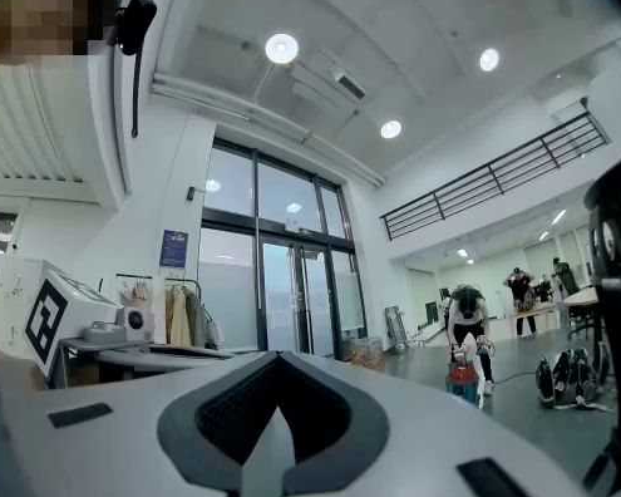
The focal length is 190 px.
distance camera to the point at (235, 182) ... 3.2 m
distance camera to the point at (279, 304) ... 3.0 m
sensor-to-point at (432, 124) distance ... 4.6 m
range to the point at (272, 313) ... 2.9 m
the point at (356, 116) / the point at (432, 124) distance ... 2.3 m
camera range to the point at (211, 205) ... 2.7 m
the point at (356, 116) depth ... 4.4 m
